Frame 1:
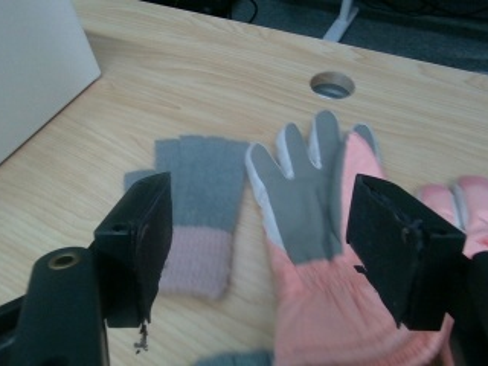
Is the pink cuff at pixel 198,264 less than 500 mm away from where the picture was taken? yes
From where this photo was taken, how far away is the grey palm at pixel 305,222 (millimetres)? 239 mm
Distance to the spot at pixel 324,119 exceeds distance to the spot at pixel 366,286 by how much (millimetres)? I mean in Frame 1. 102 mm
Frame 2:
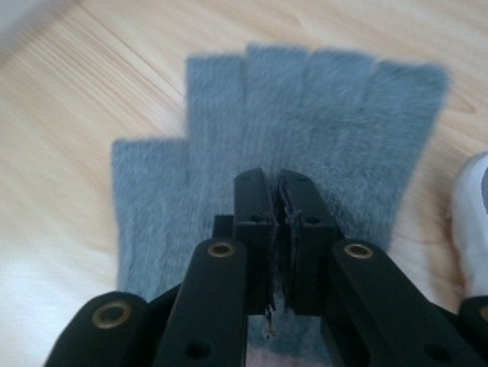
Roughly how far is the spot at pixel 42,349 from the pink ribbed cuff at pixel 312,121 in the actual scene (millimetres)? 132 mm
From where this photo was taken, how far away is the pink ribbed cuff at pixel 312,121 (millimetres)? 101 mm
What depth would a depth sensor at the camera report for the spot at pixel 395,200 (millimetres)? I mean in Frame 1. 83 mm
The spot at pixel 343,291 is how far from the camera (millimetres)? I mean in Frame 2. 62 mm
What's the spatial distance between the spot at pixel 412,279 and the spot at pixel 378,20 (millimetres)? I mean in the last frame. 136 mm
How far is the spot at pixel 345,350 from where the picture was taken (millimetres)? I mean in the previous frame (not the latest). 180 mm
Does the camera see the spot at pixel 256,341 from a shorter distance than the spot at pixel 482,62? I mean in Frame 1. yes
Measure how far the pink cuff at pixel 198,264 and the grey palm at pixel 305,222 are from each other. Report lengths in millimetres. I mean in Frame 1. 83 mm
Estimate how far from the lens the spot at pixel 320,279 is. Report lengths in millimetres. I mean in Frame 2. 76 mm
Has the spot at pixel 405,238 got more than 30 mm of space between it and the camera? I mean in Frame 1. yes
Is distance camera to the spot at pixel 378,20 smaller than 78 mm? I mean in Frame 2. no
